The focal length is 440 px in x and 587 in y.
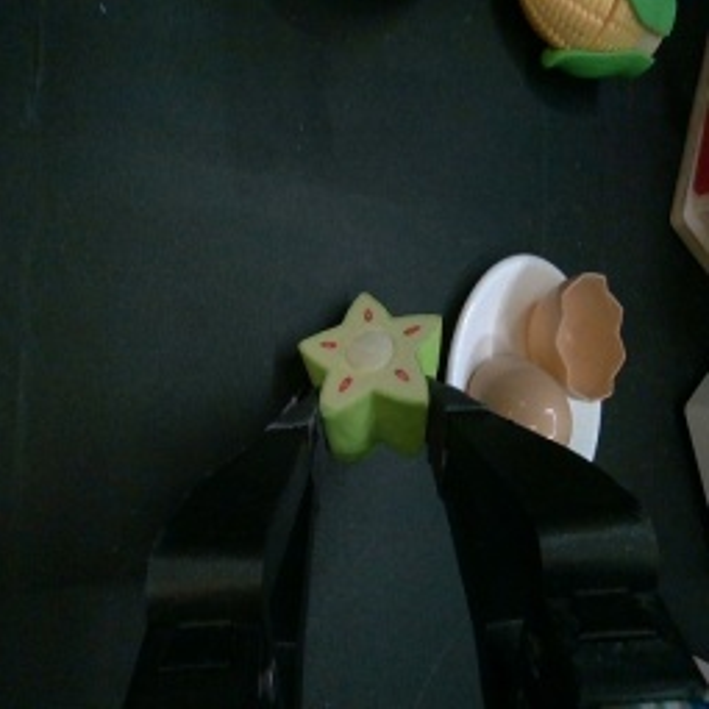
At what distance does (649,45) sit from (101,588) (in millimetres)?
275

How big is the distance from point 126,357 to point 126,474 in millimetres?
26

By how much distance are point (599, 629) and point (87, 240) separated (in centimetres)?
14.2

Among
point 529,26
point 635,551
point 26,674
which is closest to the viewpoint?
point 635,551

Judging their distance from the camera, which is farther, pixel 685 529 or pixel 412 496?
pixel 685 529

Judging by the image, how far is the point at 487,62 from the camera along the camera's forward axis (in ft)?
0.651

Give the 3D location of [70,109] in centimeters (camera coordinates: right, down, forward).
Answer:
(-8.2, -5.3, 12.5)

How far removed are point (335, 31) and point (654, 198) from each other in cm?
20.9

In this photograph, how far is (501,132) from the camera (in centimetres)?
20.2

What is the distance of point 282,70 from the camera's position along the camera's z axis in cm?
15.4

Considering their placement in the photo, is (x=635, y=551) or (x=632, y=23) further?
(x=632, y=23)

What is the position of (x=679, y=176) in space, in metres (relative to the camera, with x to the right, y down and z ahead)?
(0.200, -0.082, 0.264)

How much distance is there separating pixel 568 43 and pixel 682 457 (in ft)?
0.657

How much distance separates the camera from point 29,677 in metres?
0.118

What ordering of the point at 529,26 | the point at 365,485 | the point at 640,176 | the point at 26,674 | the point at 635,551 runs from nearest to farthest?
the point at 635,551, the point at 26,674, the point at 365,485, the point at 529,26, the point at 640,176

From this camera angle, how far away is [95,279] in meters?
0.127

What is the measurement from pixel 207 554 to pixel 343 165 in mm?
123

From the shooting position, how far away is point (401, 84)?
0.177 m

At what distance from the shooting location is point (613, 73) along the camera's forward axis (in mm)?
208

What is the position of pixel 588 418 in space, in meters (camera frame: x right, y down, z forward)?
(0.115, 0.024, 0.213)

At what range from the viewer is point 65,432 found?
0.401 ft

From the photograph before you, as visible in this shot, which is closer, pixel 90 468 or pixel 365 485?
pixel 90 468

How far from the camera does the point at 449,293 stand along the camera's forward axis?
185 millimetres
